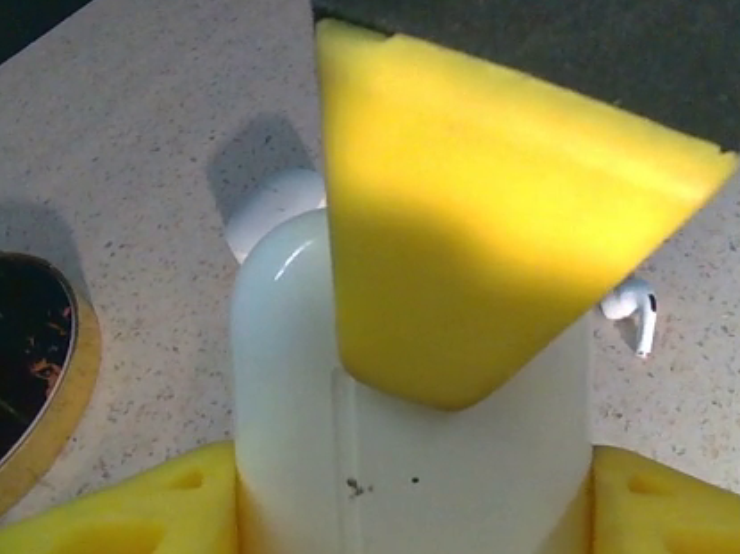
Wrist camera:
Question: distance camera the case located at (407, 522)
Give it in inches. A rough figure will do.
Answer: 3 inches

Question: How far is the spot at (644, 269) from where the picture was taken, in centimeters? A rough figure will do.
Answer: 30 centimeters

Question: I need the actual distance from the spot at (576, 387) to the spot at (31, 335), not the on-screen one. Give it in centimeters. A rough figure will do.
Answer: 31 centimeters

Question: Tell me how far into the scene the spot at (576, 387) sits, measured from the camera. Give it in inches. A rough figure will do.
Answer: 3 inches

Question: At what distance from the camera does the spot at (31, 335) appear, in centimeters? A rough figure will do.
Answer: 33 centimeters

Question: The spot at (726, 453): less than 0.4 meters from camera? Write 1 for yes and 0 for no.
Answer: 1

